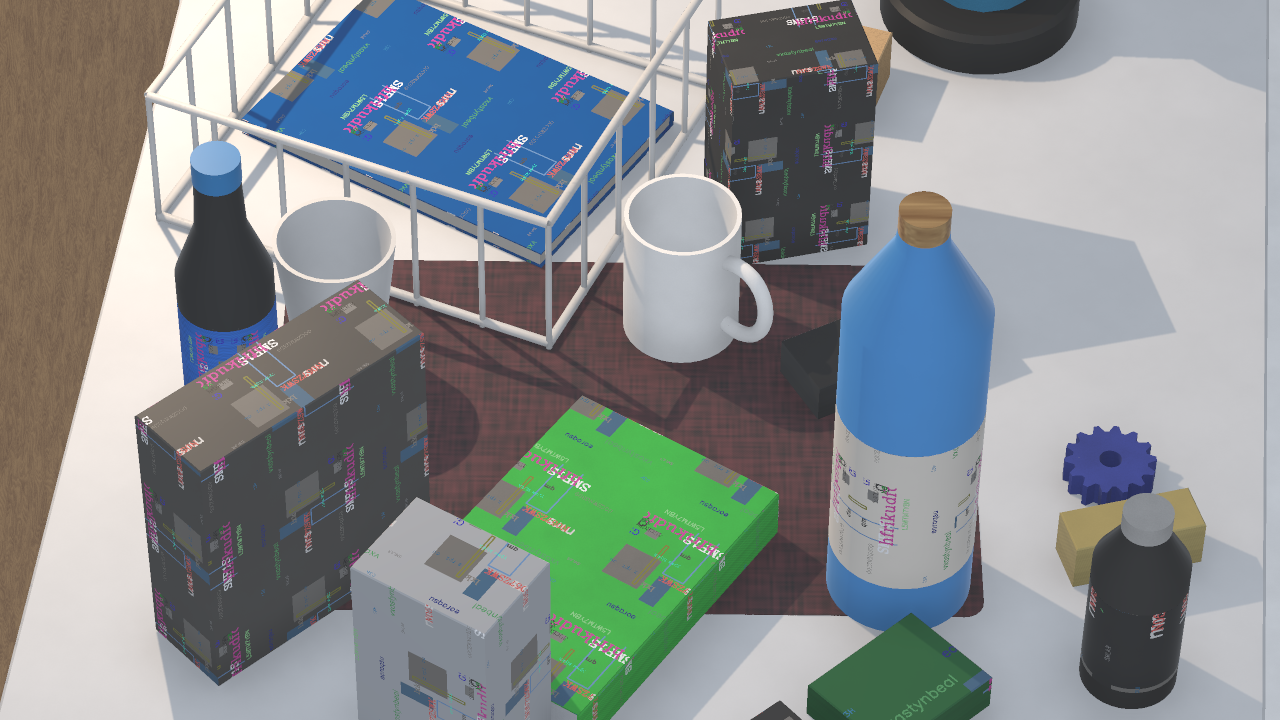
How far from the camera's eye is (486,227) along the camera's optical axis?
2985mm

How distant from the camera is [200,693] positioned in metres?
2.725

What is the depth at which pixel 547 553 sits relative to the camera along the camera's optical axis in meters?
2.758

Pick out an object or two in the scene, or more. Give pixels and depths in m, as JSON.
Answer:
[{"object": "mug", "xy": [687, 270], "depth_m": 2.860}, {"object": "gear", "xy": [1108, 466], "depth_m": 2.857}]

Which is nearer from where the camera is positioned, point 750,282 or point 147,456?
point 147,456

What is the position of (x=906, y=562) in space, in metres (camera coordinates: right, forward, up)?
(0.158, 2.717, -0.120)

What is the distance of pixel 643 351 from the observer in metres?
2.924

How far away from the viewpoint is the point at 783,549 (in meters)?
2.809

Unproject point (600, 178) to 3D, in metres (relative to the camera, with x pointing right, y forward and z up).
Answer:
(-0.026, 3.019, 0.119)

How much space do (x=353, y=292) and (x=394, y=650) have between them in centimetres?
22.4

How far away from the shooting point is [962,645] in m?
2.757

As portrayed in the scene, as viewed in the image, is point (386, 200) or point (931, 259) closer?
point (931, 259)

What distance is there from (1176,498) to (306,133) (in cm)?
64.7

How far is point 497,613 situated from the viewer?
2.560 metres

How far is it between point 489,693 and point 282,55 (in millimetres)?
674

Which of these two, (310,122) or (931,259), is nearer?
(931,259)

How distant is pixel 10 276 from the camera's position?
9.970ft

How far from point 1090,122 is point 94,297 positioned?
759mm
